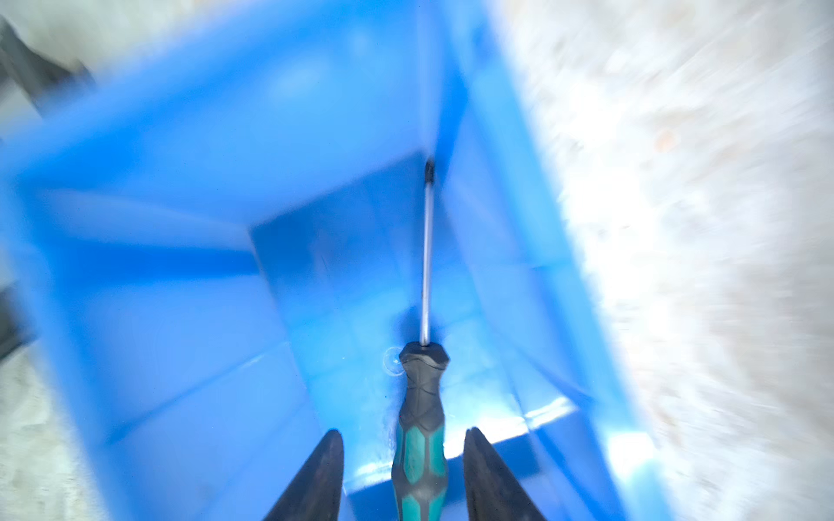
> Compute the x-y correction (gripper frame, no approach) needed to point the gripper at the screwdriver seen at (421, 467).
Shift 0.9 centimetres to the right and 7.3 centimetres down.
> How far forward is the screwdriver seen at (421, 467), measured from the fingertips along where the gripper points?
I'd say 3.5 centimetres.
